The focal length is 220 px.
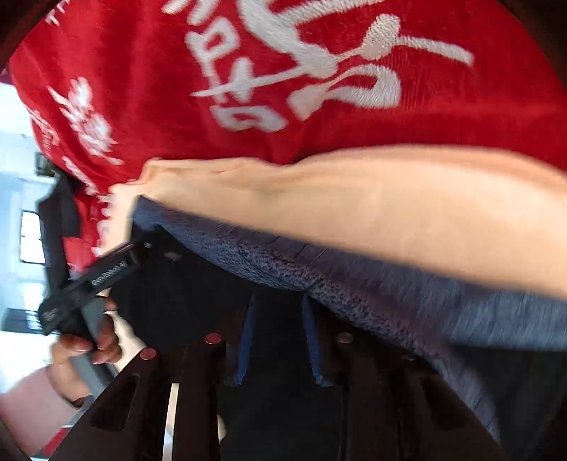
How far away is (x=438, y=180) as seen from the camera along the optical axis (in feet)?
0.310

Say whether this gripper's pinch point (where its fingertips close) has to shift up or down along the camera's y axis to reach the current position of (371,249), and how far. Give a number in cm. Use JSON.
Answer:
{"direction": "up", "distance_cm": 3.1}

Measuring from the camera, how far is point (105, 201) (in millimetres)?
512

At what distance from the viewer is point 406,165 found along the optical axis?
105 mm

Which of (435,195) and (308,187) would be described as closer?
(435,195)

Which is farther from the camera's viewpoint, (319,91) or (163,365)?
(319,91)

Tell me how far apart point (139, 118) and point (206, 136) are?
85 millimetres

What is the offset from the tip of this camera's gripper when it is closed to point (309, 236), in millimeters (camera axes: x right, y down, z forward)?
(21, -40, 21)

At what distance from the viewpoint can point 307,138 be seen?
0.442ft

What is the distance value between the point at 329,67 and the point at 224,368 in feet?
0.430

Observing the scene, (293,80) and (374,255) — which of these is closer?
(293,80)

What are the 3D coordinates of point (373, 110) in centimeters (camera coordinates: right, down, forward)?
(5.0, -6.8, 9.2)

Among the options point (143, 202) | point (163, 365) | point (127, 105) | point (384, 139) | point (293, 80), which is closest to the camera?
point (163, 365)

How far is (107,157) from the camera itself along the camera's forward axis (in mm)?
276

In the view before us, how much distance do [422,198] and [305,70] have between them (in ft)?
0.303

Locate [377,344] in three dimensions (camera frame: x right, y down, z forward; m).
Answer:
(0.040, 0.041, 0.073)

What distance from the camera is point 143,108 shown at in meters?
0.154

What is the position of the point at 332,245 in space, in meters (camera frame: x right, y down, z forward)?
(0.035, 0.003, 0.138)

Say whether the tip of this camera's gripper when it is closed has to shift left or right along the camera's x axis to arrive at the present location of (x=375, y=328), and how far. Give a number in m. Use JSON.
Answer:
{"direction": "right", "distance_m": 0.041}

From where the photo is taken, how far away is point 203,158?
9.00 inches

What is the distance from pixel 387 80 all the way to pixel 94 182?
0.654 m

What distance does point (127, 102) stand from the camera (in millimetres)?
146

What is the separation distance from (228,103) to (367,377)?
165 millimetres

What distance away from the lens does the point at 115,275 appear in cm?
14.7

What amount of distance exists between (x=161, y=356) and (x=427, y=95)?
158 millimetres

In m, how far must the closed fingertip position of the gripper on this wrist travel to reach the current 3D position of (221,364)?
0.065

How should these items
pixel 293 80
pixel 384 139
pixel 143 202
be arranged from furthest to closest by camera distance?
pixel 143 202 > pixel 384 139 > pixel 293 80
